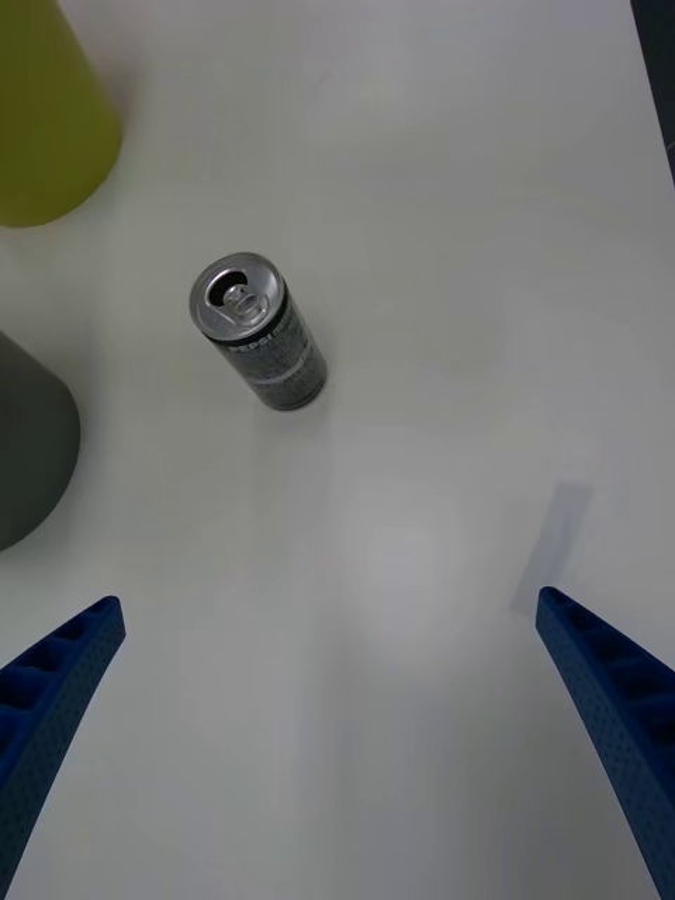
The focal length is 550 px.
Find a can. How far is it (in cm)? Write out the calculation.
Location: (249, 311)
Opposite edges: (227, 359), (294, 306)
Apparent span = √((294 - 227)² + (359 - 306)²) = 85 px
Real span ≈ 4.7 cm
Depth = focal length × real span / apparent span = 550 × 4.7 / 85 = 30.4 cm
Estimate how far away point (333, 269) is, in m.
0.403
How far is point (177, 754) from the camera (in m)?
0.328
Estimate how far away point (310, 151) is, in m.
0.441
